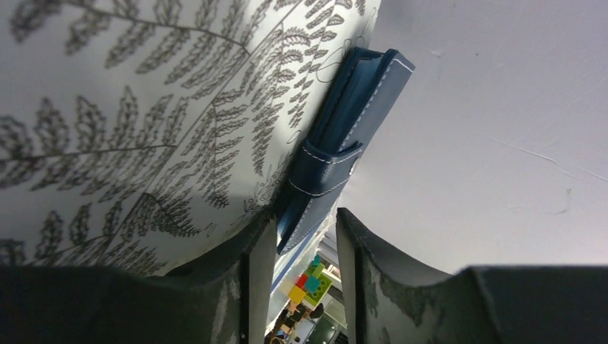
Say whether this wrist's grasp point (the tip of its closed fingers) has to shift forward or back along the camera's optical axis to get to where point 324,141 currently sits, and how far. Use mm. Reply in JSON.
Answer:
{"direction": "back", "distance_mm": 19}

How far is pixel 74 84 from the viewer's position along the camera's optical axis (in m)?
0.040

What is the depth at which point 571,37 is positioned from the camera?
0.129 m

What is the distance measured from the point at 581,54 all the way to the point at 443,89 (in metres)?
0.060

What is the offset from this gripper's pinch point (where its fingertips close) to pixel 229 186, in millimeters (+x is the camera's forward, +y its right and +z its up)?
(-52, -24, 15)

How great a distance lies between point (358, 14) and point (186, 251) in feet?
0.325

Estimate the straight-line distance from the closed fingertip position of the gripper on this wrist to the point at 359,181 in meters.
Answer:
0.175

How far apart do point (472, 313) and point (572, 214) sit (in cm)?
21.1

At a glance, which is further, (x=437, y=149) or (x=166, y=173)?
(x=437, y=149)

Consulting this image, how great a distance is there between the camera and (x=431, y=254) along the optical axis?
333mm

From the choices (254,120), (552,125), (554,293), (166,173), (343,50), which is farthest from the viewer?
(552,125)

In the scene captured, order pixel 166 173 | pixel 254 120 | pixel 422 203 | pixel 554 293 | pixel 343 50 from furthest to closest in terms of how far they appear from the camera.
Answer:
pixel 422 203, pixel 343 50, pixel 254 120, pixel 166 173, pixel 554 293

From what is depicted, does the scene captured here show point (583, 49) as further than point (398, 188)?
No

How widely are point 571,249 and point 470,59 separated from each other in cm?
15.5

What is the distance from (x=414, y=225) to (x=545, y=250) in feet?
0.360

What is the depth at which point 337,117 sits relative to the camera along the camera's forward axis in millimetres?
126

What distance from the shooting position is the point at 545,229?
208 millimetres

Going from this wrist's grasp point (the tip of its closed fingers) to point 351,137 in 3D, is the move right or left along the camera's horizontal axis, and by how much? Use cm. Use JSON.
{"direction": "right", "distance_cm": 2.0}

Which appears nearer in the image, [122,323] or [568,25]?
[122,323]

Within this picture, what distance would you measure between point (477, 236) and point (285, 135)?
22.1 centimetres

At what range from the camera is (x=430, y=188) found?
0.825 feet

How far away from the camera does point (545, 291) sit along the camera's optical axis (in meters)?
0.032

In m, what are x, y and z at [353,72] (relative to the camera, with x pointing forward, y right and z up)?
(0.122, 0.018, 0.040)

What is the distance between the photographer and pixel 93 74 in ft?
0.134

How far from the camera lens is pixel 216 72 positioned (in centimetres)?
6.2

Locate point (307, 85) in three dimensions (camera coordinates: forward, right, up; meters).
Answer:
(0.105, 0.000, 0.031)

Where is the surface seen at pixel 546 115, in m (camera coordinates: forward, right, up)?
(0.156, 0.122, 0.030)
